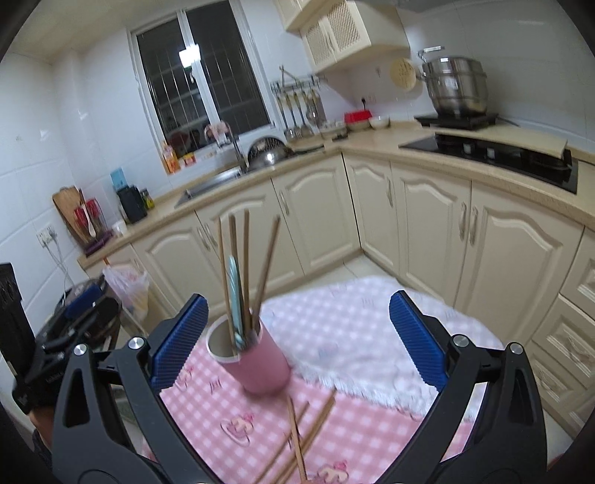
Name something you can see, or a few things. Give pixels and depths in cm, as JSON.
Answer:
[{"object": "pink cup", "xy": [257, 365], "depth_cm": 23.6}, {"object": "table", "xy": [371, 308], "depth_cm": 35.4}]

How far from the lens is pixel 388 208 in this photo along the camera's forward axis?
1.062 metres

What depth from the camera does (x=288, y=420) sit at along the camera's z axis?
0.224 meters

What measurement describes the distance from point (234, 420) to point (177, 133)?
1.759m

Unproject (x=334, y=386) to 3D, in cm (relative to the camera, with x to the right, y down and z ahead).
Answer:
(4.7, 21.2, 25.4)

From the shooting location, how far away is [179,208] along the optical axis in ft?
3.486

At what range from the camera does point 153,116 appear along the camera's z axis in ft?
4.229

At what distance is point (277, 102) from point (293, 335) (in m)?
1.640

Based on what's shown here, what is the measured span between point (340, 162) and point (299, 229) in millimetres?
447

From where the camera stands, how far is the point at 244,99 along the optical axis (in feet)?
5.004

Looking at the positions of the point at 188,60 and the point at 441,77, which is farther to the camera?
the point at 188,60

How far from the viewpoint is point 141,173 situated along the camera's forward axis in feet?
4.397

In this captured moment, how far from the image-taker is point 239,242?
1.223 m

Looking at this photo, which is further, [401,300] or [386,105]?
[386,105]

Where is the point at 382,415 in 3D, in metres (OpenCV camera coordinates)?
(0.101, 0.227, 0.197)

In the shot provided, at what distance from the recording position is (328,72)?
1.537 meters

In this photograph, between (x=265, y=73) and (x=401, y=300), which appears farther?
(x=265, y=73)

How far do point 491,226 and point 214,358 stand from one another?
76.2 centimetres
